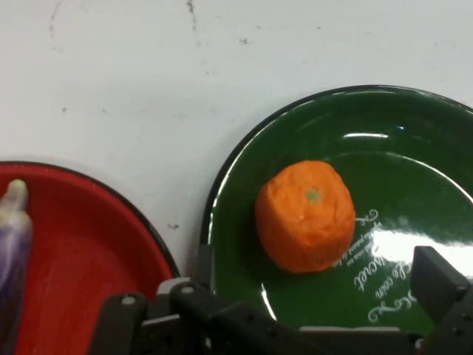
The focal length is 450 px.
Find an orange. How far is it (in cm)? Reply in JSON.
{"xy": [305, 216], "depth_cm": 24.3}
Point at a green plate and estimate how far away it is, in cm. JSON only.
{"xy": [244, 214], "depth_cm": 28.4}
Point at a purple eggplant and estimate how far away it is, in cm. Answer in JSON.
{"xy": [12, 236], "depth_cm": 26.2}
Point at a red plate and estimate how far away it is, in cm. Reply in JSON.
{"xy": [81, 274], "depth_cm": 28.0}
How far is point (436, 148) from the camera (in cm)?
30.5
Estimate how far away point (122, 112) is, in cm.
33.3
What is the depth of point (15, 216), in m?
0.267
